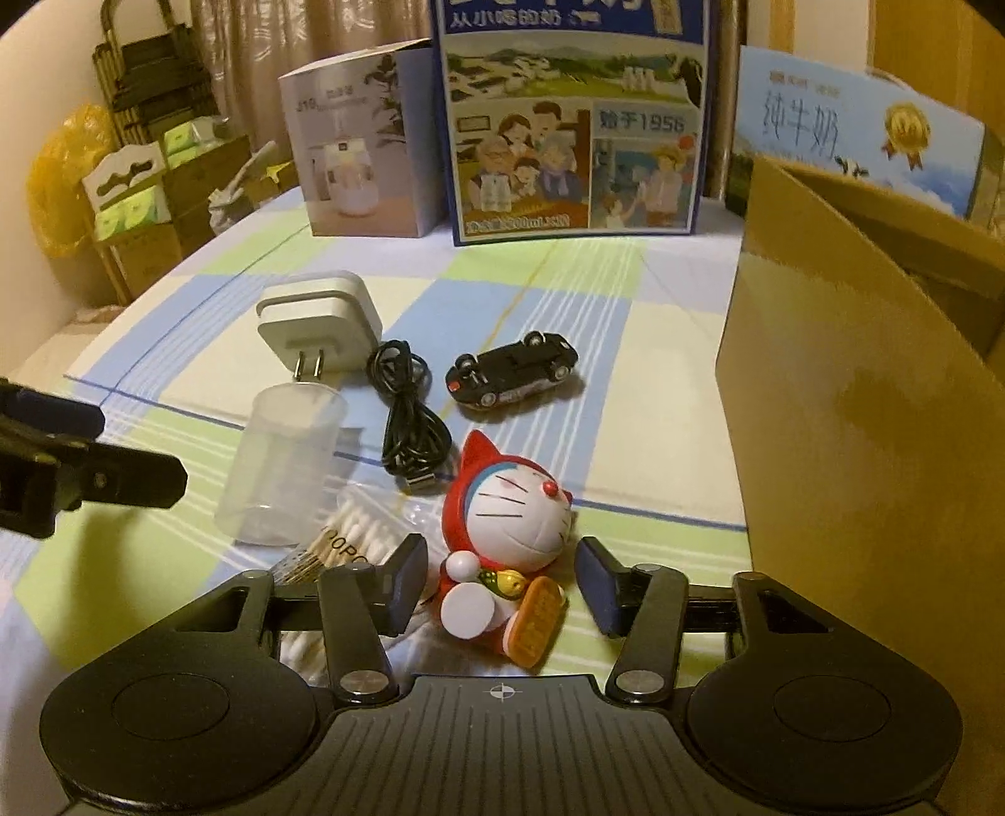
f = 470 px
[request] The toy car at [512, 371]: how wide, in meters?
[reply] 0.030 m wide.
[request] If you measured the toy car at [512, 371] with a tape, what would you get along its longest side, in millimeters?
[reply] 67 mm, roughly.
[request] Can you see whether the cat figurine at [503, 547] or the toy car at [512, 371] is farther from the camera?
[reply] That would be the toy car.
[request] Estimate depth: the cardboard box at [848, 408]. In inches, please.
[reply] 3.9 in, roughly.
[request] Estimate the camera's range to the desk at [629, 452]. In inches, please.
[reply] Roughly 8.3 in.
